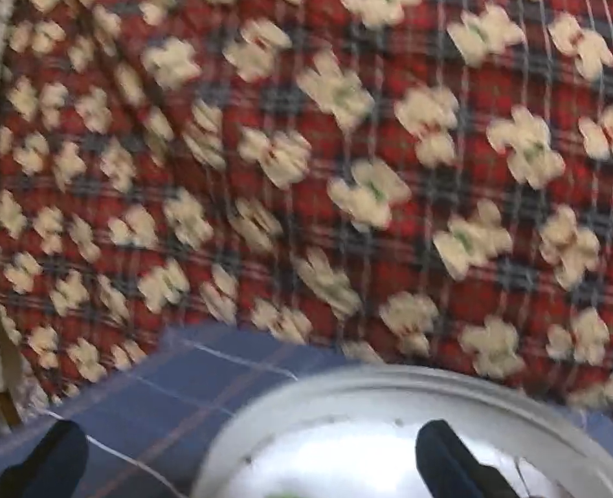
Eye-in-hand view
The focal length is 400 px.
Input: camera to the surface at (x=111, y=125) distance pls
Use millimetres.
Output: 524
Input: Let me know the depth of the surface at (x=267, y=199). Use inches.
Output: 16.7
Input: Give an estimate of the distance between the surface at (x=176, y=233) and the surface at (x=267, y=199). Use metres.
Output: 0.160
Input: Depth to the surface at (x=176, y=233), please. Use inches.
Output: 20.1
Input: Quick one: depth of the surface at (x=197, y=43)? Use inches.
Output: 16.5
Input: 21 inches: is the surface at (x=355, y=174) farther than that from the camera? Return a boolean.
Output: False
